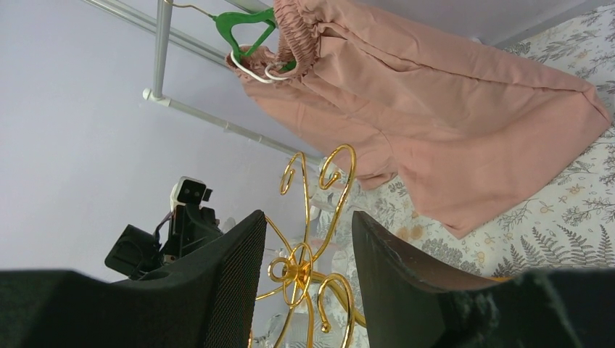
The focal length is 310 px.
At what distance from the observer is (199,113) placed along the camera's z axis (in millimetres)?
839

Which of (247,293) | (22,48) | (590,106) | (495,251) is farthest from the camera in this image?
(22,48)

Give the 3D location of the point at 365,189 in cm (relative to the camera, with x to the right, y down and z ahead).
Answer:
(14.0, 3.0, 79.6)

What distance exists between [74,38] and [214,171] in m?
0.47

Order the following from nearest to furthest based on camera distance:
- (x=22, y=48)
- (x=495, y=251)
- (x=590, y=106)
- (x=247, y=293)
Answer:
1. (x=247, y=293)
2. (x=590, y=106)
3. (x=495, y=251)
4. (x=22, y=48)

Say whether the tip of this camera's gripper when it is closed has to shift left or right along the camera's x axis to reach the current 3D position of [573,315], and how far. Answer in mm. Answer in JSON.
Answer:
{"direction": "right", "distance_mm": 27}

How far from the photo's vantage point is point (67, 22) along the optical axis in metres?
0.77

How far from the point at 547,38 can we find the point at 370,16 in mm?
380

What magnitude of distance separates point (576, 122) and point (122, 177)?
91.7 cm

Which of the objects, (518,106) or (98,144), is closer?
(518,106)

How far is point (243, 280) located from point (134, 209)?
0.83 meters

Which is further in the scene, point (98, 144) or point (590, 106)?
point (98, 144)

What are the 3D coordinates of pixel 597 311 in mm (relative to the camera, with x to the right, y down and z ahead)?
(28, 13, 31)

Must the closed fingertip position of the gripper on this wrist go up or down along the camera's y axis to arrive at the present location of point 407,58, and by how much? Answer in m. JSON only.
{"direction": "up", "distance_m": 0.145}

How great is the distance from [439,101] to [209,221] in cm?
37.4

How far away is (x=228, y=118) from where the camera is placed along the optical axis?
0.91m

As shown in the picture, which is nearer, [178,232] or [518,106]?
[518,106]

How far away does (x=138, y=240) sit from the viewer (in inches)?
19.39

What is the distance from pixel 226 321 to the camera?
0.08 metres

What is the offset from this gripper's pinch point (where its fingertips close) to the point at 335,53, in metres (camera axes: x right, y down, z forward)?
(0.030, -0.167, 0.224)

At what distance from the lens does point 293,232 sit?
3.253 feet

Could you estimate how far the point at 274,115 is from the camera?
2.260 ft

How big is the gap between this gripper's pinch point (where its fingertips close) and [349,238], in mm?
668

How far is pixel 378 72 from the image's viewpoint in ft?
1.24

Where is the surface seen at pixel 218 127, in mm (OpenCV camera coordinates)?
(-267, -146, 910)

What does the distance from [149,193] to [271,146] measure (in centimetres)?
35.9

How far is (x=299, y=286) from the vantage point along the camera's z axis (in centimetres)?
27.6
